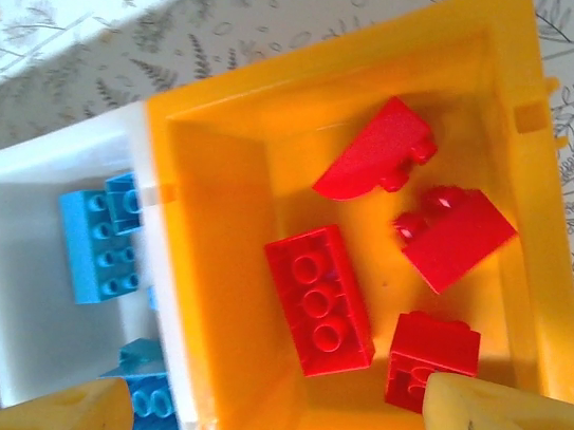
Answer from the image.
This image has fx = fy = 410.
[request] To separate the blue brick at pixel 102,256 from the red lego at pixel 319,295 by inserting the gripper between them, on which side of the red lego at pixel 319,295 does it enter in the image, left or right?
[reply] left
[request] If a spotlight sweeping sideways lit the red lego at pixel 319,295 first and then the blue brick at pixel 102,256, which way was it moving, right or left?
[reply] left
